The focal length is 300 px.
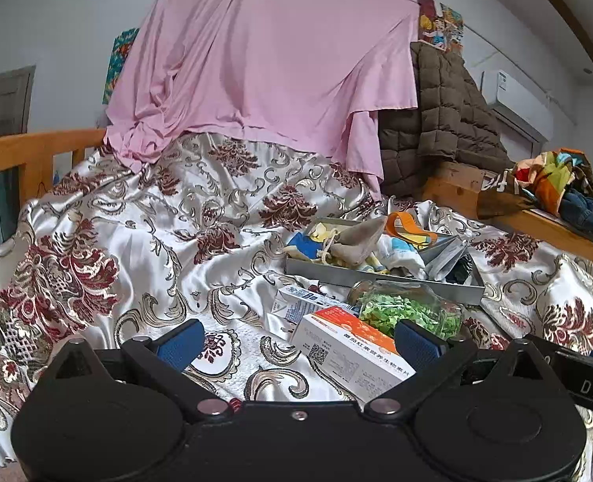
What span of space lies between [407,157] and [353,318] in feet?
2.670

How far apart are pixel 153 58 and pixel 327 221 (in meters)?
1.035

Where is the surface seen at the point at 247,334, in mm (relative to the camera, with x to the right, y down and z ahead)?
(-49, 94, 284)

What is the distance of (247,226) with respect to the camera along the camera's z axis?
27.73 inches

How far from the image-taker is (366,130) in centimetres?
99.0

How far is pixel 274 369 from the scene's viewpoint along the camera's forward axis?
25.1 centimetres

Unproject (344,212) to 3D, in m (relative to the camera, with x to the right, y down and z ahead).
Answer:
(0.138, -0.083, 0.846)

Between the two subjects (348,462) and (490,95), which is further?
(490,95)

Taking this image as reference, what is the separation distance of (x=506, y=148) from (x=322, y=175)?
1.706 m

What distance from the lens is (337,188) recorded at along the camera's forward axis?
88.3 centimetres

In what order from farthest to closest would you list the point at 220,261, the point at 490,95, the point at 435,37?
the point at 490,95
the point at 435,37
the point at 220,261

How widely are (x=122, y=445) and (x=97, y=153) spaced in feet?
2.811

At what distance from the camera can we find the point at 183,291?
1.157 feet

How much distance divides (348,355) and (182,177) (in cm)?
61.5

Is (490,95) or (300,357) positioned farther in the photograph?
(490,95)

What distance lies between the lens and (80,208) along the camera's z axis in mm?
368

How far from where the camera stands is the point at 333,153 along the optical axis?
1.176m

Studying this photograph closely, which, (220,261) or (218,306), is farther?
(220,261)

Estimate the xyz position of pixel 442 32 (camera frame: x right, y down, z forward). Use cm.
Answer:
(84.4, -122.4, 124.3)

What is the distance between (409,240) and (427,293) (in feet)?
0.477

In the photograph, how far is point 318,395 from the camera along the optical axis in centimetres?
23.6

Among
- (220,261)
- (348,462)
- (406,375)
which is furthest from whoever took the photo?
(220,261)

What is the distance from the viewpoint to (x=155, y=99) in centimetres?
103.1
